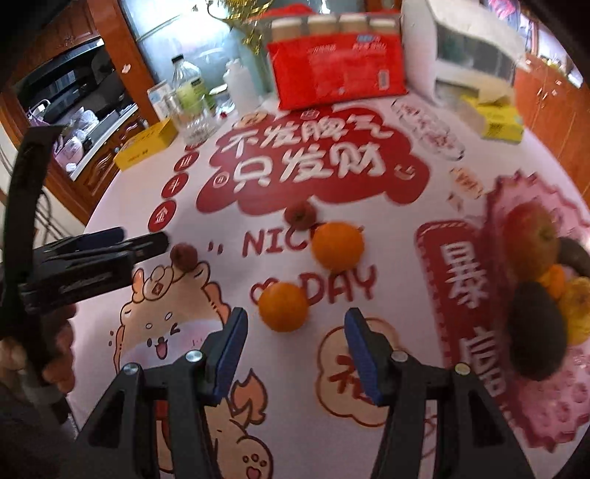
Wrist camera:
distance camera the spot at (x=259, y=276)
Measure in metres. 0.211 metres, roughly.
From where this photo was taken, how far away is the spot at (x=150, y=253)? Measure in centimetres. 14.6 centimetres or so.
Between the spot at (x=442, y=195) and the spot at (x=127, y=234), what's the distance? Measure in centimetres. Around 45.9 centimetres.
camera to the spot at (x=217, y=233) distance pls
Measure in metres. 0.250 metres from the camera.
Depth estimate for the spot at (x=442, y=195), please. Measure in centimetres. 22.0 centimetres, roughly.
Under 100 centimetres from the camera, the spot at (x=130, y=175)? Yep
